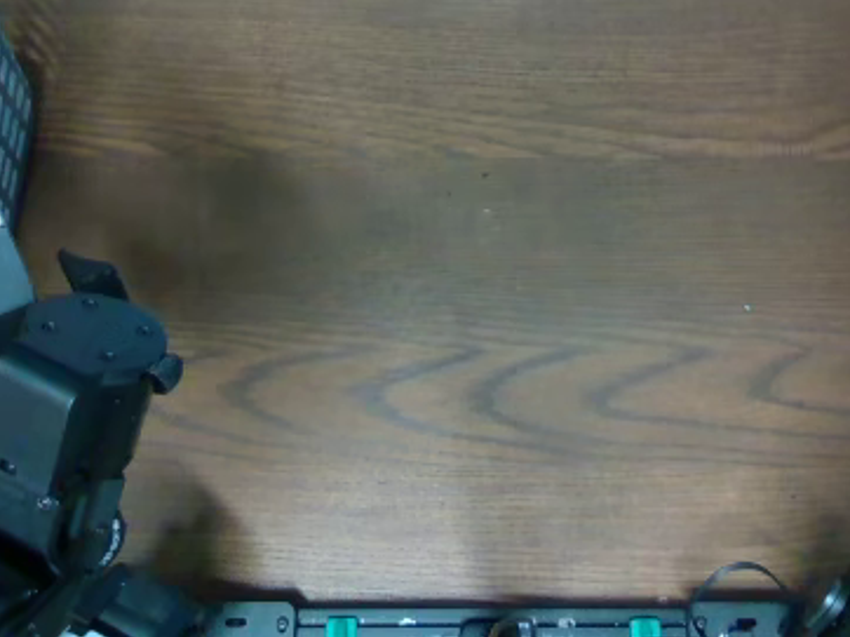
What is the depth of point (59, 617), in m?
0.432
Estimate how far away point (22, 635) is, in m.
0.401
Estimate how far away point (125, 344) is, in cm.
43.9
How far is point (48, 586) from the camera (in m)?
0.431
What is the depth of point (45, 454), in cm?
41.1
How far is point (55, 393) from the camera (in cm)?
40.3
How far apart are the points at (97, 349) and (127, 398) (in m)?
0.023
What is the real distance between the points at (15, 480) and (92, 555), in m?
0.068
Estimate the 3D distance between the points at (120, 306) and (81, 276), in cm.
10.6
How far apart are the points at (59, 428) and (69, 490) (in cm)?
4.8
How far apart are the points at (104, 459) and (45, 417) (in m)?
0.045
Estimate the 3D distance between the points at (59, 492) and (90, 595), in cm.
30.8
